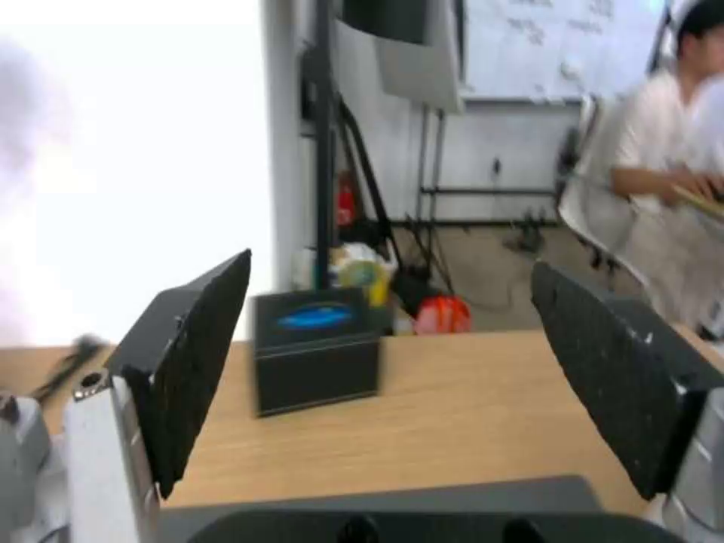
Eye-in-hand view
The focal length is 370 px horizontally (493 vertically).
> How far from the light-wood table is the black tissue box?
0.259 m
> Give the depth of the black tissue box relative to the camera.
0.551 m
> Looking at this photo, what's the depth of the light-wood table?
0.583 m
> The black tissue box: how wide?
0.193 m
